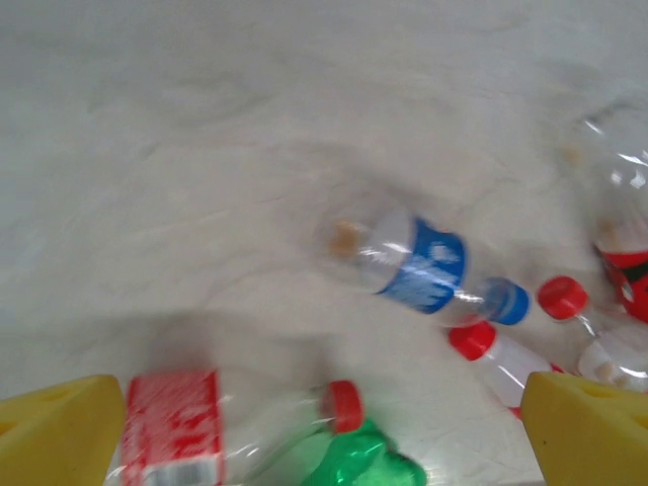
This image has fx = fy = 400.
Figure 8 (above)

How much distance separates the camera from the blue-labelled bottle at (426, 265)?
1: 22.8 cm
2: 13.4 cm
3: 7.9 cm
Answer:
1
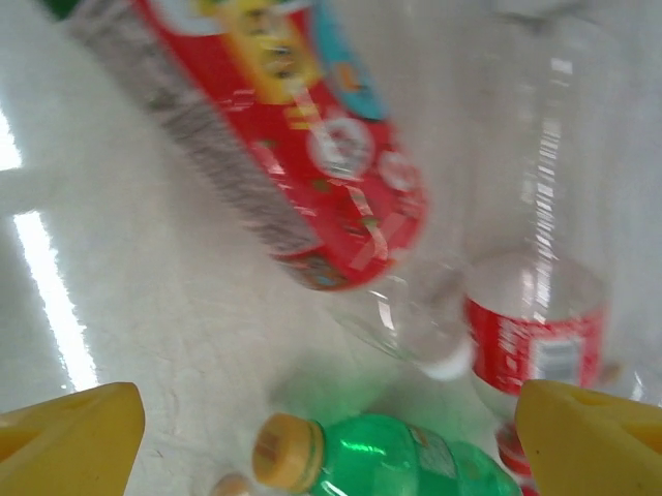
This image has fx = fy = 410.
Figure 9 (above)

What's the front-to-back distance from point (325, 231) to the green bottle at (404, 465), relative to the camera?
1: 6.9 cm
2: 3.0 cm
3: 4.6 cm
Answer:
1
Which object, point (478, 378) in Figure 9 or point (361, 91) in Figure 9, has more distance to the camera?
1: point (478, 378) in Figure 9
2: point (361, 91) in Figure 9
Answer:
1
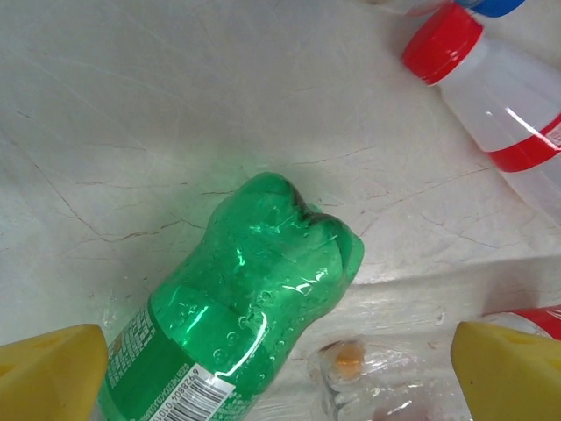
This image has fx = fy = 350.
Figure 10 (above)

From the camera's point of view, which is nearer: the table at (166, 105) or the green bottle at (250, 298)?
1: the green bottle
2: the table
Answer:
1
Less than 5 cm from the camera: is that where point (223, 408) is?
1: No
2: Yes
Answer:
1
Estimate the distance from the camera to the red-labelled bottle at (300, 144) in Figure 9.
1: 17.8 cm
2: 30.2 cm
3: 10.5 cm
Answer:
3
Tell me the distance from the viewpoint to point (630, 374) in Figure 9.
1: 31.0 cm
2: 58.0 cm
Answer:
1
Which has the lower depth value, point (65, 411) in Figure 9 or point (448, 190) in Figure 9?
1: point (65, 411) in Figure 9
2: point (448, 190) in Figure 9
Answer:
1
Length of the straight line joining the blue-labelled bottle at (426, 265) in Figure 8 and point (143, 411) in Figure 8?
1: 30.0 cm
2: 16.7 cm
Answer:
2
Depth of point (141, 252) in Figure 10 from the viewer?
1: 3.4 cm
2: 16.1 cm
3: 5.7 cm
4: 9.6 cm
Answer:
2
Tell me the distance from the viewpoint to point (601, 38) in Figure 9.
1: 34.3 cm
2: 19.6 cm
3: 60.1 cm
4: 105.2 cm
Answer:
2
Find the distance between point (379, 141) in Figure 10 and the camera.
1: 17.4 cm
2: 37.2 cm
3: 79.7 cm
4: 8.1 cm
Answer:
1
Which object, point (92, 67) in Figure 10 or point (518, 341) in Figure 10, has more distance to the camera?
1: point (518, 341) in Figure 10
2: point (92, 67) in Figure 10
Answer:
2
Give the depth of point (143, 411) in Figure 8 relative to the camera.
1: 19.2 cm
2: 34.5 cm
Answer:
1
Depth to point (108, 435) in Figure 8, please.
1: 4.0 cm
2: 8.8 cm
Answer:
2
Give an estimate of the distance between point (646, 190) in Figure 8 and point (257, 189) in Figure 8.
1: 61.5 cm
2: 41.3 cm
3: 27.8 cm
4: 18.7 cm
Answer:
3
